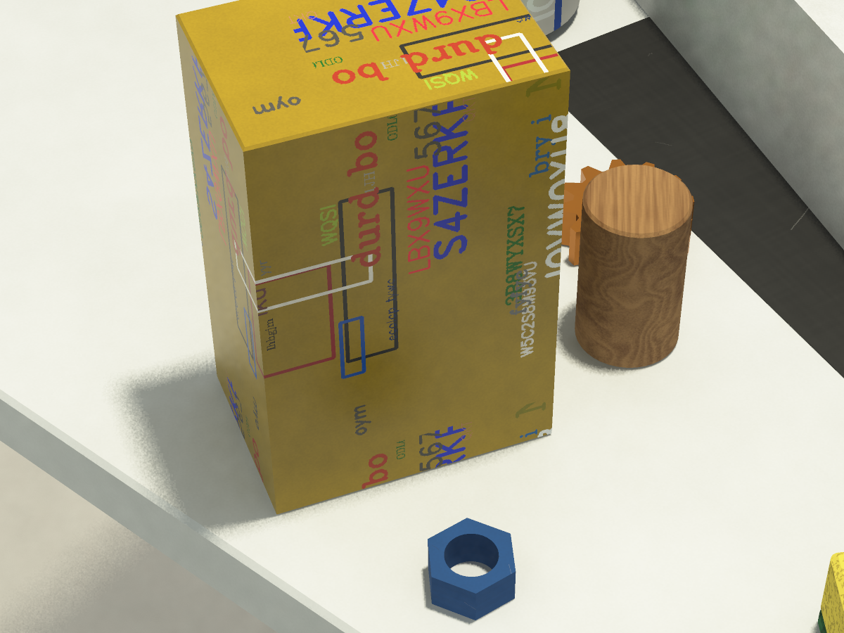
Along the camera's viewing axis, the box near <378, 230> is 589 millimeters out.
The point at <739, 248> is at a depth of 743 millimeters.
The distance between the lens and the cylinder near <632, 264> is 668 millimeters.
